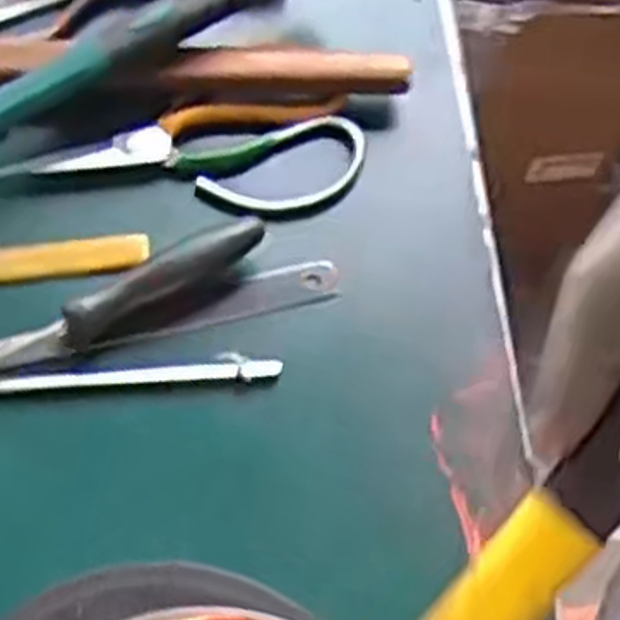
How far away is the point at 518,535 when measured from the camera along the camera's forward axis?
0.295 meters

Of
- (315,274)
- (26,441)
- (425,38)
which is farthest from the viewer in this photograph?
(425,38)

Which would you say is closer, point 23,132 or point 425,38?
point 23,132

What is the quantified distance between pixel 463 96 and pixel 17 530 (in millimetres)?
331

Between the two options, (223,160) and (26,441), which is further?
(223,160)

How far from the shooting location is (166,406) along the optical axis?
0.542 metres

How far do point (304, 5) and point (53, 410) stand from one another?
0.914 ft

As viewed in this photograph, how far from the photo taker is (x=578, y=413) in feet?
0.981

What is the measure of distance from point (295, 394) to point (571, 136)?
2.612 feet

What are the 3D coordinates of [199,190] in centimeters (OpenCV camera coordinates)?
(-5.5, -5.9, 58.8)

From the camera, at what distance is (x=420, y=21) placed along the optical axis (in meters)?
0.666

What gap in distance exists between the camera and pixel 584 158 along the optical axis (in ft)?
4.326

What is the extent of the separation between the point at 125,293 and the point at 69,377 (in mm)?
47

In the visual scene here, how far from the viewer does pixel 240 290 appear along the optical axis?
0.563 metres

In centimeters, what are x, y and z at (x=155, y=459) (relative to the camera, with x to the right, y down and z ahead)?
(-7.2, 6.9, 54.2)

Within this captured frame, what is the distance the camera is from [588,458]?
29.9cm

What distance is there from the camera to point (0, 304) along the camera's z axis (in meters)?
0.552

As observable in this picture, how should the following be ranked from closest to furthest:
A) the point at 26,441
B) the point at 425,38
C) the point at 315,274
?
the point at 26,441 → the point at 315,274 → the point at 425,38

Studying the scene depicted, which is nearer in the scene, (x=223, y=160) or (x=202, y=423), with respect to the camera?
(x=202, y=423)

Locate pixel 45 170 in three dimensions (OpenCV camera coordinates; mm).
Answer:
(-131, -69, 580)

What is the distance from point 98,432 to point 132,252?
0.092 meters

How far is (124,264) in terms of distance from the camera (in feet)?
1.872

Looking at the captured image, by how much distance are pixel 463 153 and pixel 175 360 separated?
210 mm
